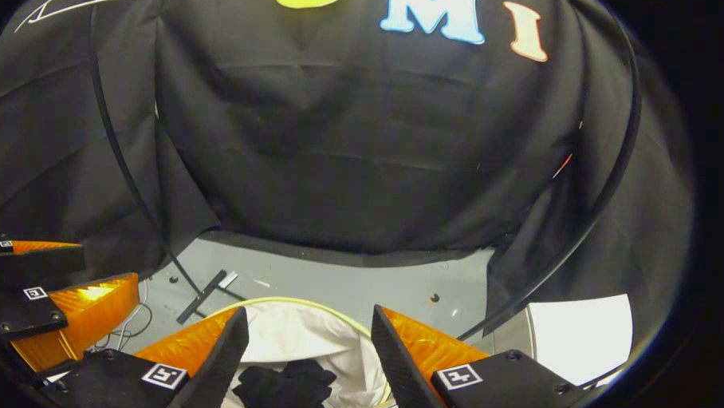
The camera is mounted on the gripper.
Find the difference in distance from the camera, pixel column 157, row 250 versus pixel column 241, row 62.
29.3 centimetres
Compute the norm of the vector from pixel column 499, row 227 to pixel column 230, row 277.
129.3 centimetres
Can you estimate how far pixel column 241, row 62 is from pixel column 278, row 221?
72.7 centimetres
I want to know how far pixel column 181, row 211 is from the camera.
93.8 centimetres
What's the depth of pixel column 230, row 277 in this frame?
100.1 centimetres
